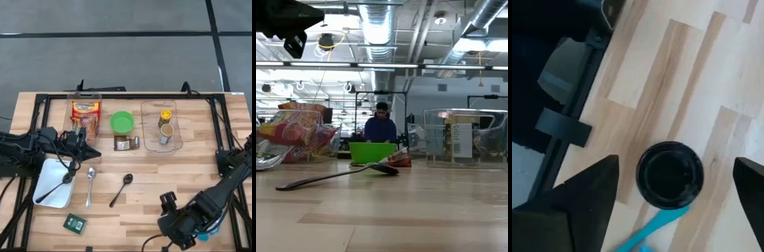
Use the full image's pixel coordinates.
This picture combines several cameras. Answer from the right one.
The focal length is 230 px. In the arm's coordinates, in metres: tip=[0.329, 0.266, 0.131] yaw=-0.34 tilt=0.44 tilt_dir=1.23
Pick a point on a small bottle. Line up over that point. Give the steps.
Small bottle: at (670, 174)
Spot straight below the gripper: (672, 160)
Gap right in the picture ≈ -0.001 m
Gap up in the picture ≈ -0.009 m
Picture right, in the arm's axes = (cos(yaw), sin(yaw)) = (cos(-0.34), sin(-0.34)) = (0.943, -0.333)
Picture up, in the arm's axes = (-sin(yaw), cos(yaw)) = (0.333, 0.943)
Move = gap right × picture right + gap up × picture up = -0.001 × (0.943, -0.333) + (-0.009) × (0.333, 0.943) = (-0.004, -0.008) m
Target = tip + move = (0.329, 0.266) + (-0.004, -0.008) = (0.325, 0.258) m
Length of the move = √((-0.004)² + (-0.008)²) = 0.009 m
Lined up before the move (within 0.02 m)? 0.009 < 0.02, so yes
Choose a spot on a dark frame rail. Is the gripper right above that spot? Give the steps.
Dark frame rail: at (577, 99)
Spot straight below the gripper: (672, 160)
Gap right in the picture ≈ -0.098 m
Gap up in the picture ≈ 0.061 m
Picture right, in the arm's axes = (cos(yaw), sin(yaw)) = (cos(-0.34), sin(-0.34)) = (0.943, -0.333)
Picture up, in the arm's axes = (-sin(yaw), cos(yaw)) = (0.333, 0.943)
Move = gap right × picture right + gap up × picture up = -0.098 × (0.943, -0.333) + 0.061 × (0.333, 0.943) = (-0.072, 0.090) m
Target = tip + move = (0.329, 0.266) + (-0.072, 0.090) = (0.257, 0.356) m
Length of the move = √((-0.072)² + 0.090²) = 0.115 m
Lined up (within 0.02 m)? 0.115 ≥ 0.02, so no
